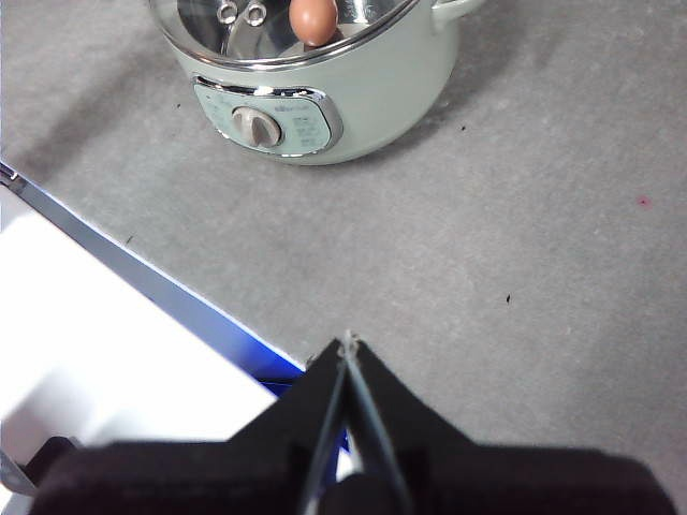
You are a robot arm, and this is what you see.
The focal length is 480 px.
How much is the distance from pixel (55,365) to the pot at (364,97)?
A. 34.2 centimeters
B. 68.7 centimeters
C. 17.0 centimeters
A.
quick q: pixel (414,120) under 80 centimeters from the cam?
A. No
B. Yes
B.
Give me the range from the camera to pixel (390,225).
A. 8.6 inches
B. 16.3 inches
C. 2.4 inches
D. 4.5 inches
B.
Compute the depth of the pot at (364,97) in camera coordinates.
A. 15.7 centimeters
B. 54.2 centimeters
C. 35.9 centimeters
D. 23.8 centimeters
C.
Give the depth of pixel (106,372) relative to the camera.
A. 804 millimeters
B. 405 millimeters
B.
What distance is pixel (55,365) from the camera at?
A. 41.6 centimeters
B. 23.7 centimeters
A.
